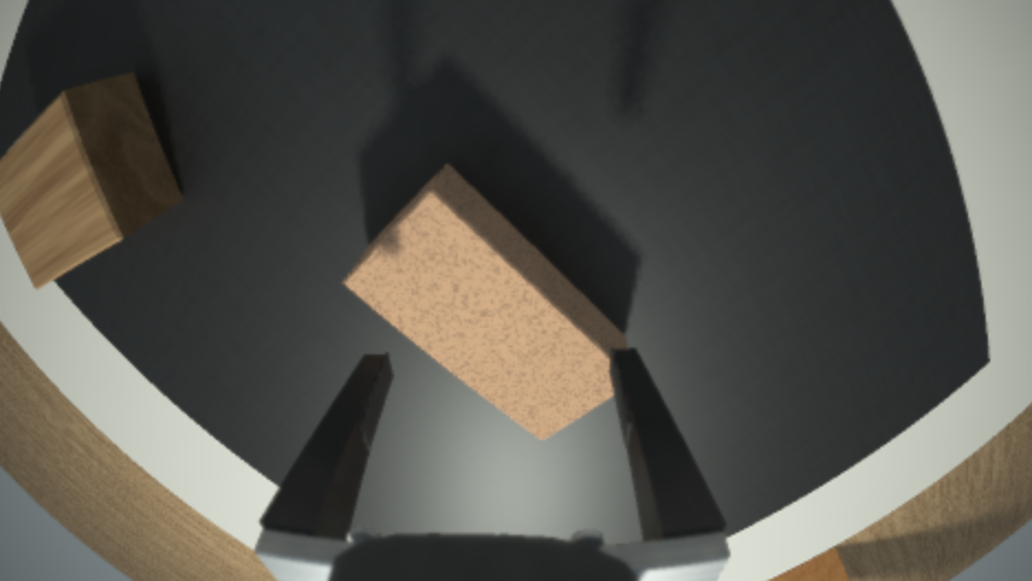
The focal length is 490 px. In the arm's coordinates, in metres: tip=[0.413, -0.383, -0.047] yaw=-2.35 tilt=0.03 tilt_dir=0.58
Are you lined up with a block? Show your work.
Block: pixel (82, 177)
Spot straight below the gripper: (503, 322)
Offset right in the picture: about -0.137 m
Offset up in the picture: about 0.064 m
Picture right, in the arm's axes = (cos(yaw), sin(yaw)) = (cos(-2.35), sin(-2.35)) = (-0.703, -0.711)
Picture up, in the arm's axes = (-sin(yaw), cos(yaw)) = (0.711, -0.703)
Move = offset right * picture right + offset up * picture up = -0.137 * (-0.703, -0.711) + 0.064 * (0.711, -0.703) = (0.142, 0.052) m
Target = tip + move = (0.413, -0.383) + (0.142, 0.052) = (0.555, -0.331) m
Distance to move = sqrt(0.142^2 + 0.052^2) = 0.151 m
Lined up (within 0.02 m)? 0.151 >= 0.02, so no
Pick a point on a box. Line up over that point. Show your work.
Box: pixel (489, 307)
Spot straight below the gripper: (503, 322)
Offset right in the picture: about -0.003 m
Offset up in the picture: about 0.006 m
Picture right, in the arm's axes = (cos(yaw), sin(yaw)) = (cos(-2.35), sin(-2.35)) = (-0.703, -0.711)
Picture up, in the arm's axes = (-sin(yaw), cos(yaw)) = (0.711, -0.703)
Move = offset right * picture right + offset up * picture up = -0.003 * (-0.703, -0.711) + 0.006 * (0.711, -0.703) = (0.006, -0.002) m
Target = tip + move = (0.413, -0.383) + (0.006, -0.002) = (0.419, -0.385) m
Distance to move = sqrt(0.006^2 + (-0.002)^2) = 0.006 m
Lined up before the move (within 0.02 m)? 0.006 < 0.02, so yes
